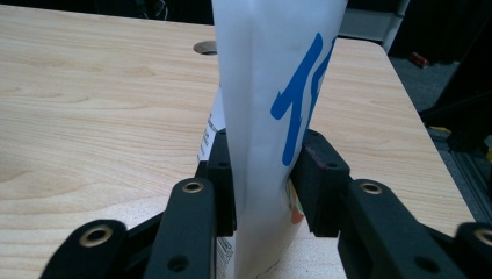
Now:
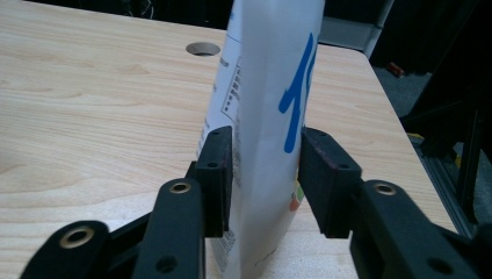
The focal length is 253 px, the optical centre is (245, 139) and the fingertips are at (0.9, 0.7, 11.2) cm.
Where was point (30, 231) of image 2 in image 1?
[34, 238]
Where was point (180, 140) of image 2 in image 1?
[184, 142]
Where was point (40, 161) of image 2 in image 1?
[46, 166]
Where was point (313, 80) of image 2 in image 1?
[325, 77]
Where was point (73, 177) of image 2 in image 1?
[77, 182]
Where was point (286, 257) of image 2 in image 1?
[291, 268]
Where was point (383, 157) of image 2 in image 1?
[400, 157]
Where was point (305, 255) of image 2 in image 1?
[312, 265]
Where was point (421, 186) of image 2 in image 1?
[443, 189]
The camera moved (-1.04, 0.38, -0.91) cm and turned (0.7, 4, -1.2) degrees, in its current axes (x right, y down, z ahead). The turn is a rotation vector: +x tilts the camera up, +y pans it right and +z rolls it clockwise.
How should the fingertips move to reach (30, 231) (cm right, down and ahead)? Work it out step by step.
Same point in image 1: (34, 238)
Lens distortion: small
With the camera's turn undone = (34, 238) rotated by (-0.7, -4, 1.2) degrees = (-1, 243)
Parallax in x = -1 - 30 = -31 px
Pixels from centre = -1 - 245 = -246 px
Depth = (focal length · move right - pixels from centre · move ahead) / parallax = (253 · (-1.04) - (-246) · (-0.91)) / (-31) = (-263.12 - 223.86) / (-31) = -486.98 / (-31) = 15.7 cm
Right of the camera ≈ -13.5 cm
Down from the camera ≈ 5.8 cm
Offset = (right, down, depth) - fingertips = (-13.5, 5.8, 15.7) - (0.9, 0.7, 11.2) = (-14.4, 5.1, 4.5) cm
Is that point where the fingertips would close? no
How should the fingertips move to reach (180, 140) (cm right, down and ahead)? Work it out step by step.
Same point in image 1: (184, 142)
Lens distortion: small
With the camera's turn undone = (184, 142) rotated by (-0.7, -4, 1.2) degrees = (165, 144)
Parallax in x = 165 - 180 = -15 px
Pixels from centre = 165 - 245 = -80 px
Depth = (focal length · move right - pixels from centre · move ahead) / parallax = (253 · (-1.04) - (-80) · (-0.91)) / (-15) = (-263.12 - 72.8) / (-15) = -335.92 / (-15) = 22.4 cm
Right of the camera = (x - centre x) · depth / focal length = (180 - 245) · 22.4 / 253 = -5.8 cm
Down from the camera = (y - centre y) · depth / focal length = (140 - 139) · 22.4 / 253 = 0.1 cm
Offset = (right, down, depth) - fingertips = (-5.8, 0.1, 22.4) - (0.9, 0.7, 11.2) = (-6.7, -0.6, 11.2) cm
Is that point where the fingertips would close? no
